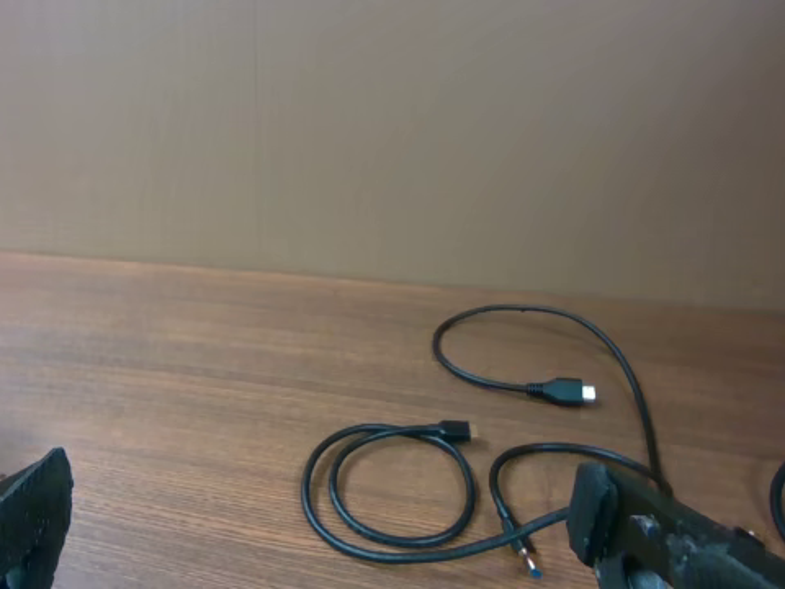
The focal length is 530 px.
* **the connector located at [565, 391] offset from gripper (L/R):** Right 183mm.
